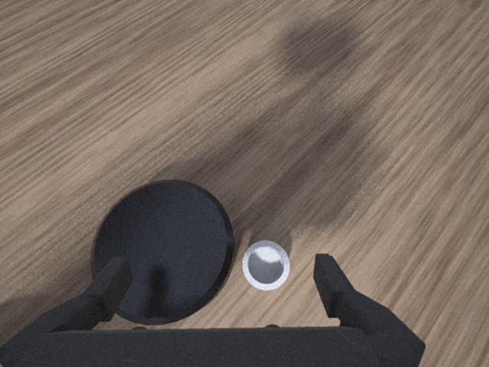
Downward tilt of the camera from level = 68°
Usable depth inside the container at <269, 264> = 1.4 centimeters
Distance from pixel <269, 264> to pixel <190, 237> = 6.0 centimeters
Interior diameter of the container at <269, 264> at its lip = 2.3 centimeters
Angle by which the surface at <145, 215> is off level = 0°
